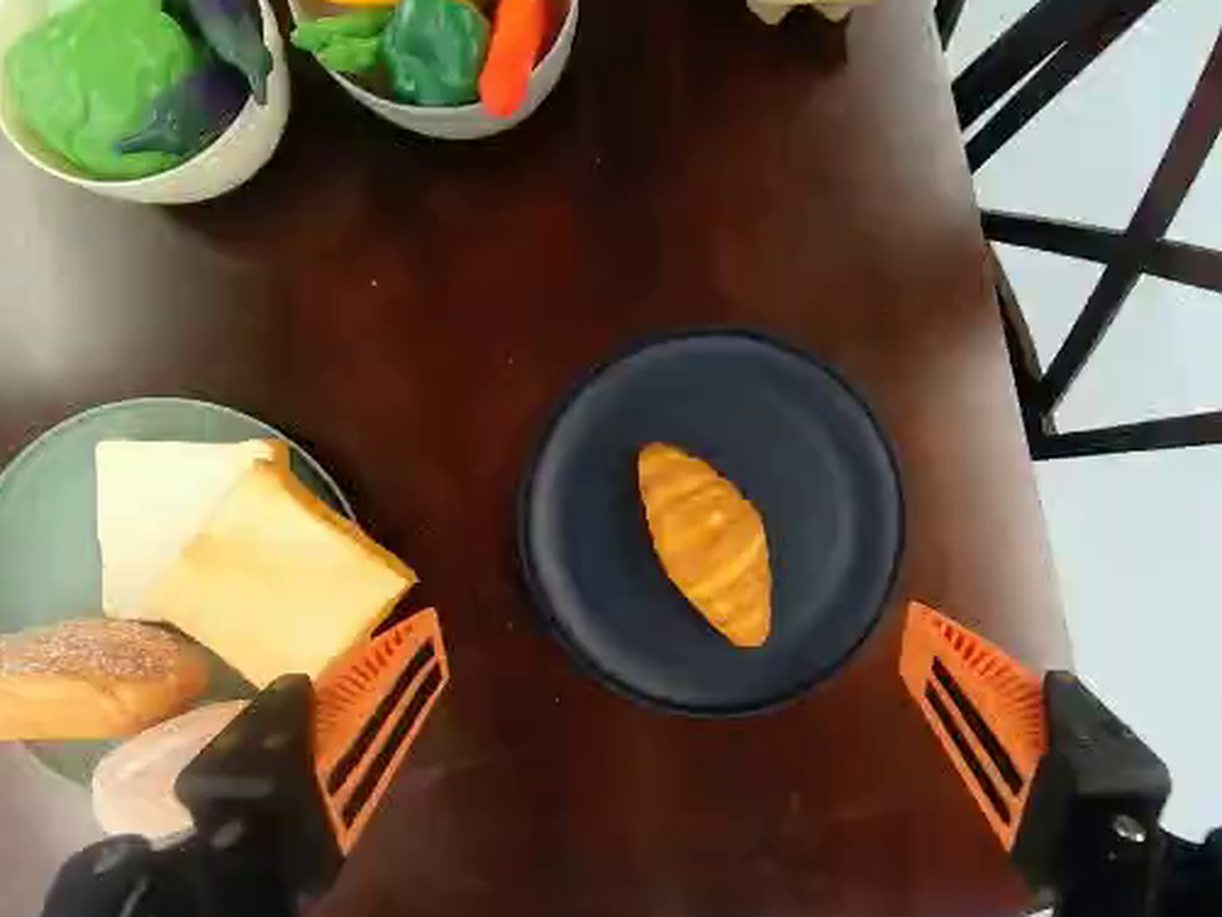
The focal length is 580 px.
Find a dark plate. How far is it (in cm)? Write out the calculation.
Position in the image: (737, 401)
Endpoints: (520, 523), (901, 523)
Size in pixels = 901 - 520 = 381 px
Actual size ≈ 25.6 cm
Distance = focal length · actual size / size in pixels = 580 · 25.6 / 381 = 39.0 cm
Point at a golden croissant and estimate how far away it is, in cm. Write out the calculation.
Position in the image: (706, 528)
Endpoints: (688, 458), (734, 642)
Size in pixels = √((734 - 688)² + (642 - 458)²) = 190 px
Actual size ≈ 12.3 cm
Distance = focal length · actual size / size in pixels = 580 · 12.3 / 190 = 37.5 cm
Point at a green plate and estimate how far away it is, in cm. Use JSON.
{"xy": [32, 559], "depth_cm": 36.6}
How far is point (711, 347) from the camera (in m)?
0.390
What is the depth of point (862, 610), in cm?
39.9
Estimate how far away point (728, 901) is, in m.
0.405
